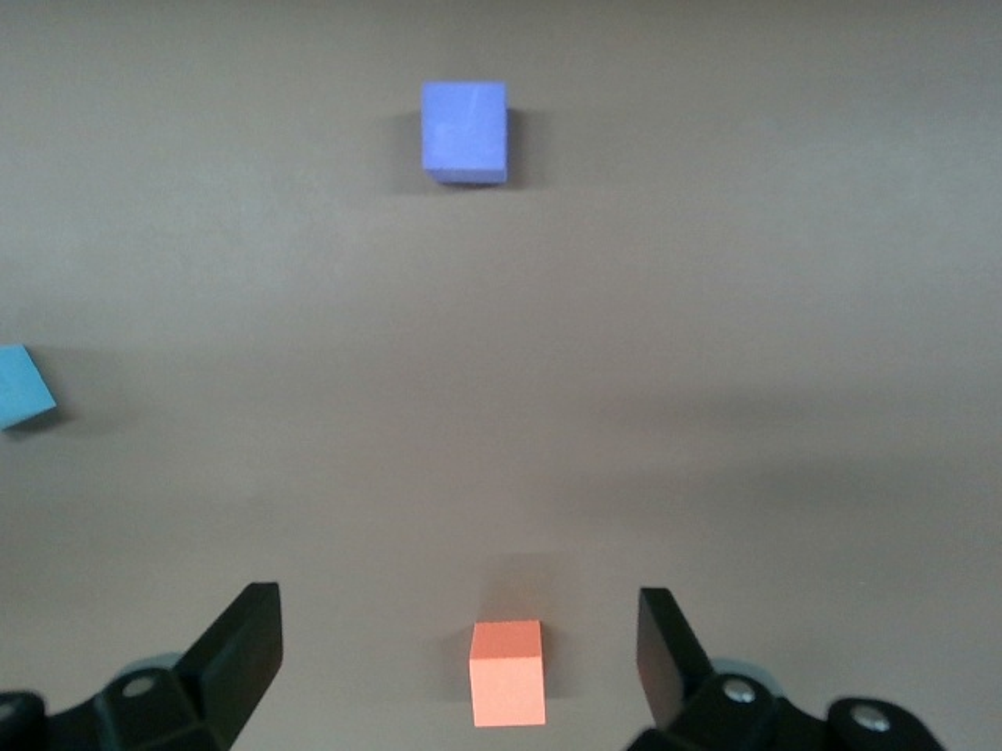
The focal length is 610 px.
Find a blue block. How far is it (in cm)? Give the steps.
Location: (464, 113)
Edges: (464, 82), (464, 182)
Size in the image = 182 − 82 = 100 px
Actual size ≈ 7.0 cm
Depth = focal length × actual size / size in the image = 610 × 7.0 / 100 = 42.7 cm
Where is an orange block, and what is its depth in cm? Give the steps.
Location: (506, 653)
Edges: (470, 676), (542, 672)
Size in the image = √((542 − 470)² + (676 − 672)²) = 72 px
Actual size ≈ 6.0 cm
Depth = focal length × actual size / size in the image = 610 × 6.0 / 72 = 50.8 cm
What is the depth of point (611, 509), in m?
0.541
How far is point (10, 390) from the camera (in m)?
0.505
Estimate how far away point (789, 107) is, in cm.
48.3
